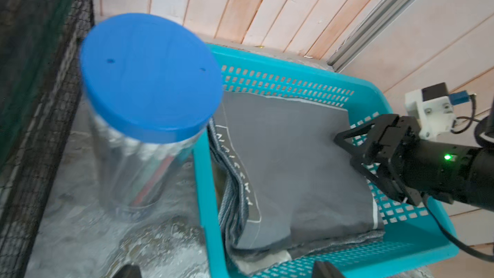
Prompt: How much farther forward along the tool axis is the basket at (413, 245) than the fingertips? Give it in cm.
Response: 14.8 cm

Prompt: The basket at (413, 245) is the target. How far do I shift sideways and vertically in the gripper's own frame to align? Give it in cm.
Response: right: 24.3 cm, down: 16.7 cm

